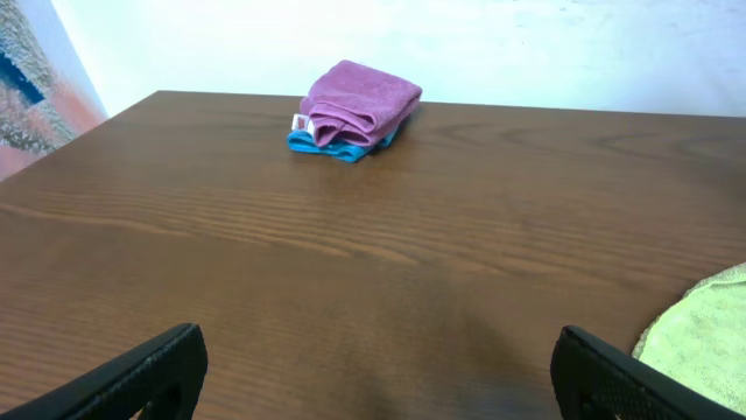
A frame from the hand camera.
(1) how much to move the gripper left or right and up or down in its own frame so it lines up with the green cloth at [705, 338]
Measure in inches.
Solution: Move the gripper 9.0 inches to the right and 4.8 inches down.
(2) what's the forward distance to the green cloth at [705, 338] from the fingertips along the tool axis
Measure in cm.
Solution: Around 12.4 centimetres to go.
